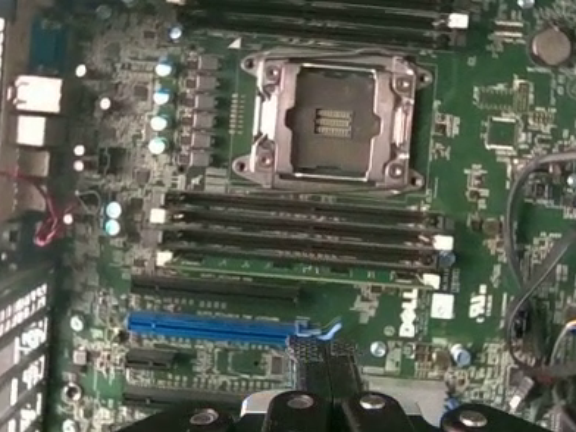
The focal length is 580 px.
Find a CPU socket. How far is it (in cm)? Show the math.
Location: (334, 113)
Edge pixels: (255, 116), (412, 127)
Apparent size = √((412 − 255)² + (127 − 116)²) = 157 px
Actual size ≈ 8.4 cm
Distance = focal length × actual size ÷ apparent size = 580 × 8.4 ÷ 157 = 31.0 cm
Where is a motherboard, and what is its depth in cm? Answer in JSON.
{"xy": [304, 128], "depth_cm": 31.3}
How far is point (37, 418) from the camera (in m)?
0.31
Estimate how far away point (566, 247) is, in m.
0.29
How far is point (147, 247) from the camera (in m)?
0.32
